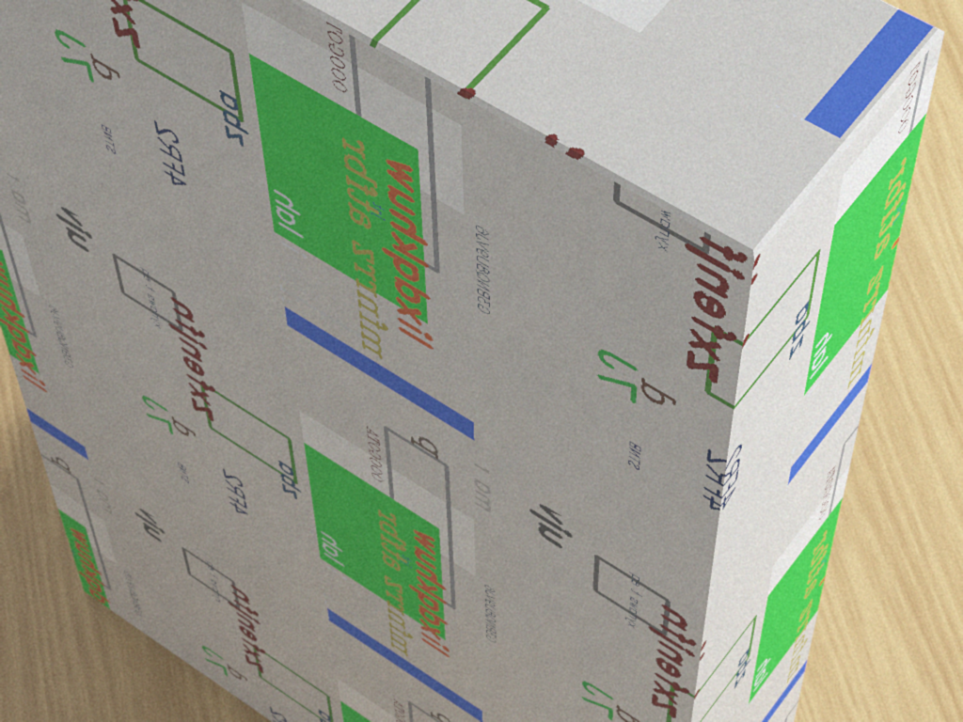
- From the camera, how far is the spot at pixel 309,531 in cm?
- 51.9 cm
- What's the distance to the spot at pixel 380,680 from the camera position in cm?
- 55.7 cm
- Let me know the depth of the spot at pixel 17,223. [cm]
- 50.0 cm
- does the camera sit more than 30 cm from the spot at pixel 308,593
- yes
- I want to know how far the spot at pixel 176,504 is from the camera. [cm]
- 56.0 cm
- Give me the depth of the spot at pixel 866,345. [cm]
- 42.7 cm
- I'd like the distance from the camera to the spot at pixel 716,539. [cm]
- 40.5 cm
